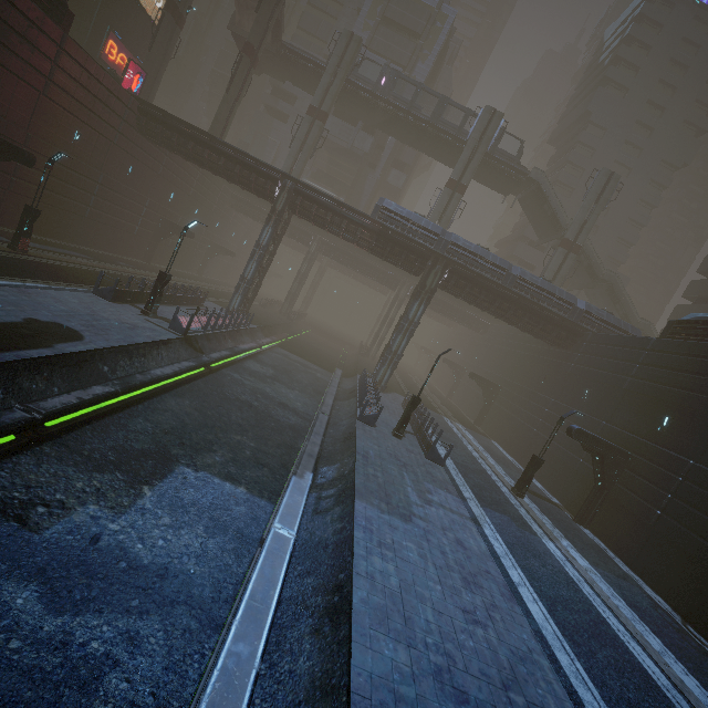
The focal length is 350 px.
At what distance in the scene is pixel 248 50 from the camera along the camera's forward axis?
31.6m

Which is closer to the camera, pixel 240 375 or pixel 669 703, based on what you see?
pixel 669 703

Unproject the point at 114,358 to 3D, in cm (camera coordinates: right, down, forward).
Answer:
(-890, 18, 1315)

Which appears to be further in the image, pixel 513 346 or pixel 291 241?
pixel 291 241

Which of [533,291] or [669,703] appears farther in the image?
[533,291]

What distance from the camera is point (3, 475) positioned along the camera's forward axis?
731 centimetres

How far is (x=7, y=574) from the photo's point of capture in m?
5.68

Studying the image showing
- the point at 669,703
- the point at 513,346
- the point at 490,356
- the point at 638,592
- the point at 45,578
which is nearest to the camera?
the point at 45,578

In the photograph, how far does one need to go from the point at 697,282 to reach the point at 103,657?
53.8 meters

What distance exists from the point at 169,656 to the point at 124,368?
10.6 metres

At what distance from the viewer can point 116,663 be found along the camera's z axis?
207 inches

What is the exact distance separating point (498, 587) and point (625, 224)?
202 ft

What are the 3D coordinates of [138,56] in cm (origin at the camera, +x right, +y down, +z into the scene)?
(-2253, -3110, 3706)

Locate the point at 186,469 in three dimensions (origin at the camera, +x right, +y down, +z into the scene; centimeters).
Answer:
(-484, 334, 1022)

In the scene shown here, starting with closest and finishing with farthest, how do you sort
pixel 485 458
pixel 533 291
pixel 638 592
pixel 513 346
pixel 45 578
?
pixel 45 578 < pixel 638 592 < pixel 485 458 < pixel 533 291 < pixel 513 346

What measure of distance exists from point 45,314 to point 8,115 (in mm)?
15848

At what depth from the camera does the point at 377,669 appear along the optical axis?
590cm

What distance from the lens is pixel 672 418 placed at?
18.6m

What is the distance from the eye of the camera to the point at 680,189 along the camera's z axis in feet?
227

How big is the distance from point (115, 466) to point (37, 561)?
10.2 feet

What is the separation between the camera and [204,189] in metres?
40.6

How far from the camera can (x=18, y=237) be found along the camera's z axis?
60.1ft

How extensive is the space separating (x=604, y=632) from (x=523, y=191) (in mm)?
44619
